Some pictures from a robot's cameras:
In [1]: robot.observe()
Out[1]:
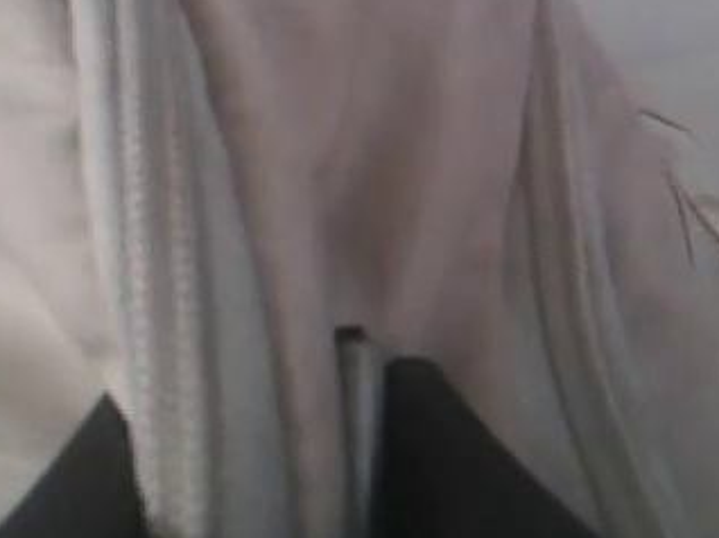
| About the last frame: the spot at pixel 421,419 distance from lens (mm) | 103 |
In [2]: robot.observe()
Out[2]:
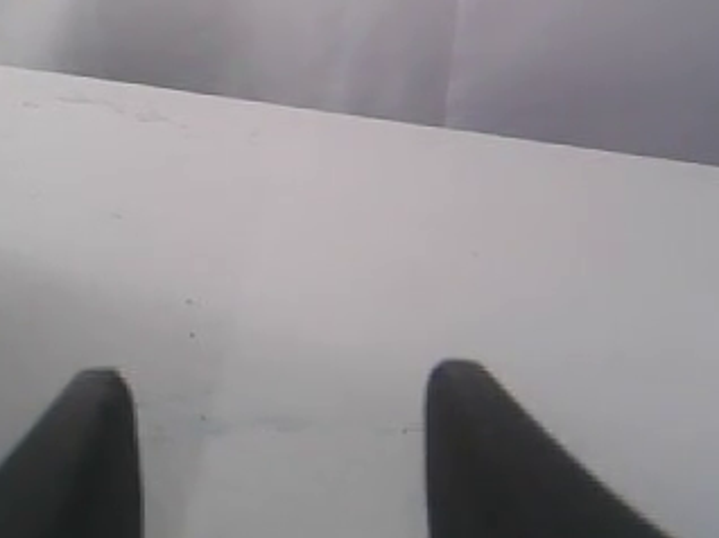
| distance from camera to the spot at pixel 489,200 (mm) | 638 |
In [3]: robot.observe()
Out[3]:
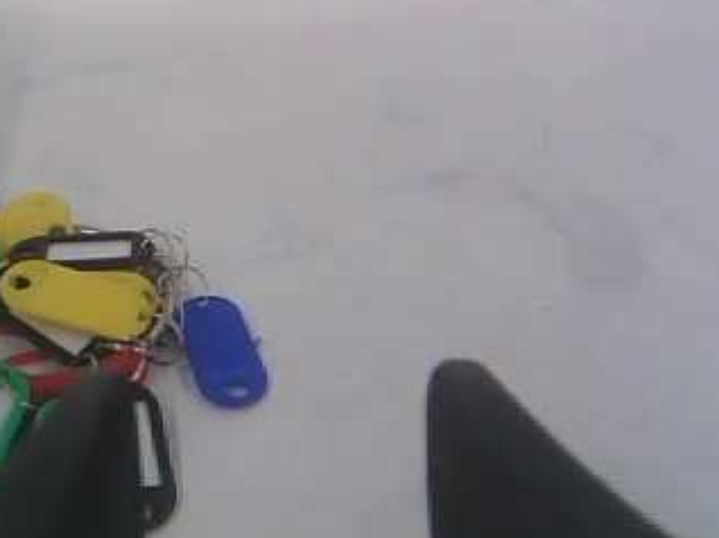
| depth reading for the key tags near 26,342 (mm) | 341 |
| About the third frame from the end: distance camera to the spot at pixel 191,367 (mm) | 96 |
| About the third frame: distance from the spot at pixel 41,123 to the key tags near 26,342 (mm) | 142 |
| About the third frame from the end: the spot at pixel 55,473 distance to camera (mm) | 95 |
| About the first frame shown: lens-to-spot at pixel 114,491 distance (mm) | 92 |
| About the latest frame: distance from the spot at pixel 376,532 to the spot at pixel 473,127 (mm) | 195 |
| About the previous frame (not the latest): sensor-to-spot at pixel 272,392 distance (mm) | 506 |
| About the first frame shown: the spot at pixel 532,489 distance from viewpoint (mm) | 93 |
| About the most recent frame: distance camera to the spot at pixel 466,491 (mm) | 101 |
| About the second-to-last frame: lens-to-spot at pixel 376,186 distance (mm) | 636 |
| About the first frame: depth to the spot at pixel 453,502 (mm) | 90 |
